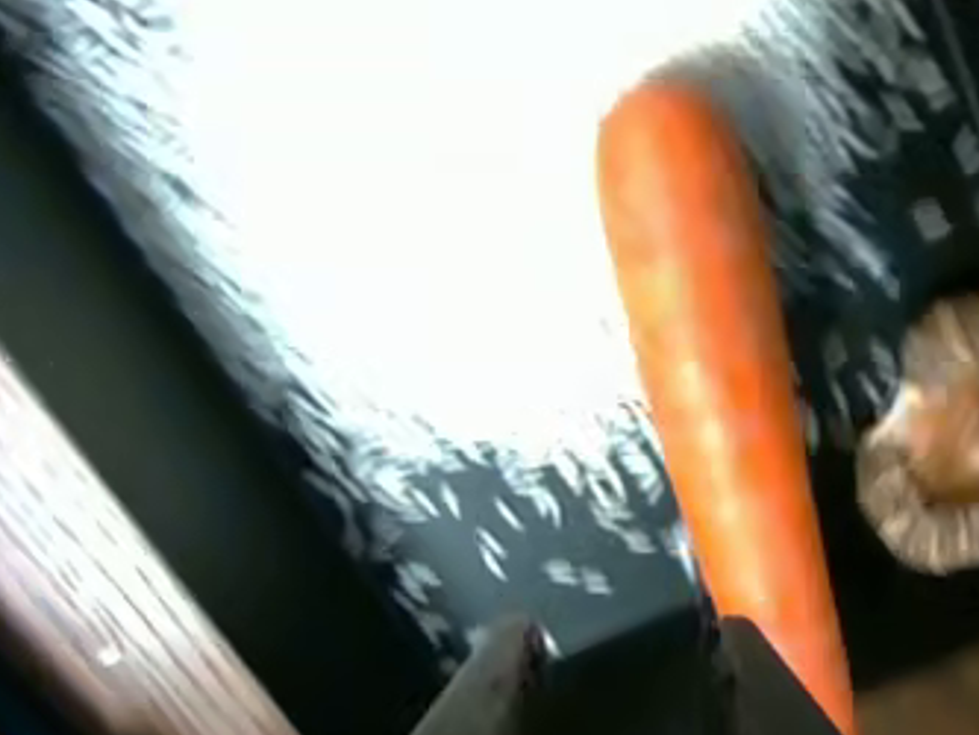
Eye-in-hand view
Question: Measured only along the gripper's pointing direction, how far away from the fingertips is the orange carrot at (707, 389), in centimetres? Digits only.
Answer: 7.2

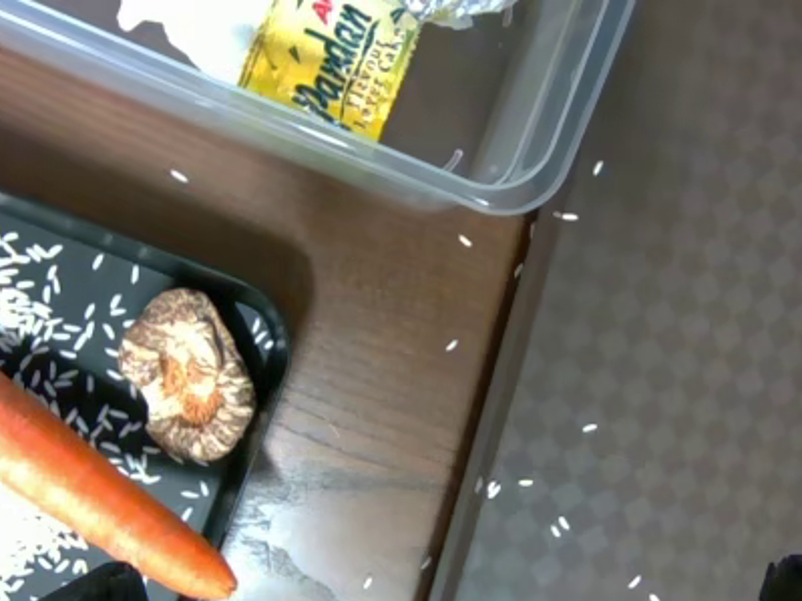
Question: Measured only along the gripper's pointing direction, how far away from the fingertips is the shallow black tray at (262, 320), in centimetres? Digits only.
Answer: 16.7

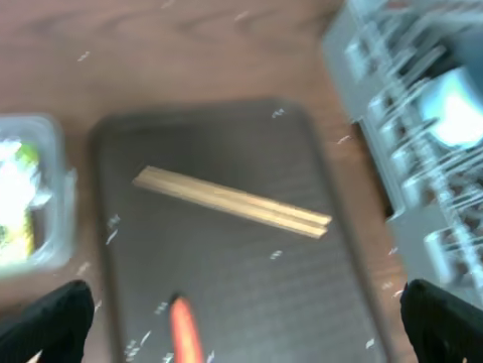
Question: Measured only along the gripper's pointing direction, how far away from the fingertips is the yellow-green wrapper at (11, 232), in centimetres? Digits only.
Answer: 19.7

